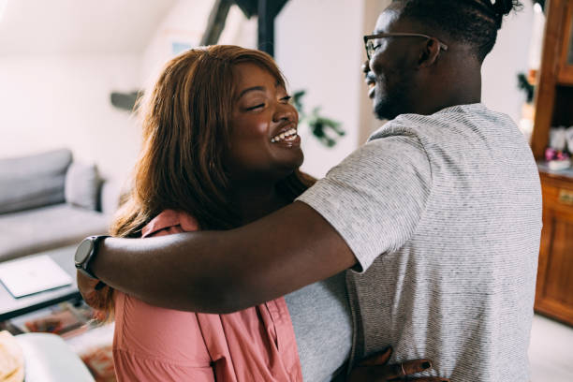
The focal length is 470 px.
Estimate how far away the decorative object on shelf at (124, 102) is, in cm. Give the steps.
Opposite edges: (109, 95), (143, 94)
Physical size ≈ 29.3 cm
Size in the image = √((143 - 109)² + (95 - 94)²) = 34 px
Depth = focal length × physical size / size in the image = 470 × 29.3 / 34 = 405.0 cm
